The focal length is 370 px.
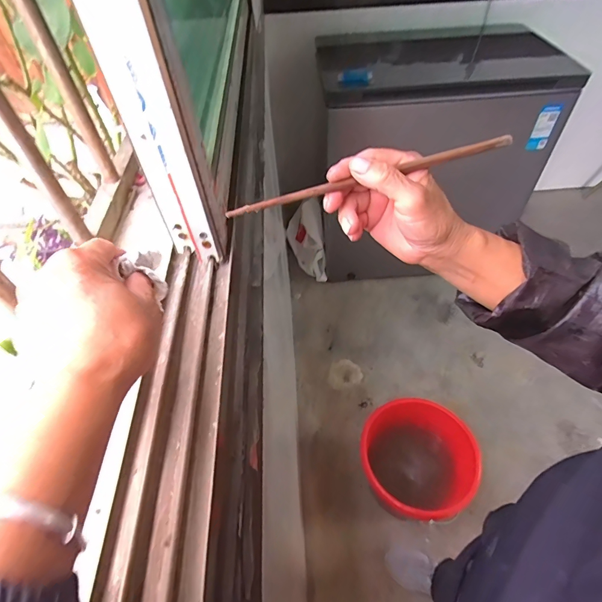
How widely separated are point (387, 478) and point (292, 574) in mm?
363

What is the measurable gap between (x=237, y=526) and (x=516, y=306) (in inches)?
10.71

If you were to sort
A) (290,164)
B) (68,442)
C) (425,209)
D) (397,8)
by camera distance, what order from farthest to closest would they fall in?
(290,164) > (397,8) > (425,209) > (68,442)

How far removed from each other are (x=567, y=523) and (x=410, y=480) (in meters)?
0.940

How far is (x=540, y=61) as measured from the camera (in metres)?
1.225

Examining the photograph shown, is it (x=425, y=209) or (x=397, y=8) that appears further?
(x=397, y=8)

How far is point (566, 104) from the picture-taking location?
3.568ft

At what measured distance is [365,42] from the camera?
1.350 m

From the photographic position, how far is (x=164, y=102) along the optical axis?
254 millimetres

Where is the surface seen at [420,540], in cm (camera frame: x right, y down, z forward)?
(34.1, 68.3, 103.3)

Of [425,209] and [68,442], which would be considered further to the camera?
[425,209]

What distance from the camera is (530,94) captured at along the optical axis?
1.039m

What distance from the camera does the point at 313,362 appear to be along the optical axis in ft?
4.635

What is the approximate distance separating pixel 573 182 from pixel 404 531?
212.8cm

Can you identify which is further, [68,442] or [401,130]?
[401,130]

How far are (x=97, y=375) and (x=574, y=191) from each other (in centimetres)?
234.0

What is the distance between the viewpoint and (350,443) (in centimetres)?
119.1

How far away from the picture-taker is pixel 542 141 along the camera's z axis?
1.127 metres

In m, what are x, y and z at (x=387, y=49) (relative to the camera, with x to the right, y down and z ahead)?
(0.316, -0.910, 1.362)

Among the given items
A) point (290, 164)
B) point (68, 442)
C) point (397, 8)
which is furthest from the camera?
point (290, 164)

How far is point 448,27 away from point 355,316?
3.456ft

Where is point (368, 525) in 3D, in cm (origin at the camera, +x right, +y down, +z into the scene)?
(19.5, 64.4, 104.3)

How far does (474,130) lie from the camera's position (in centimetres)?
112.3
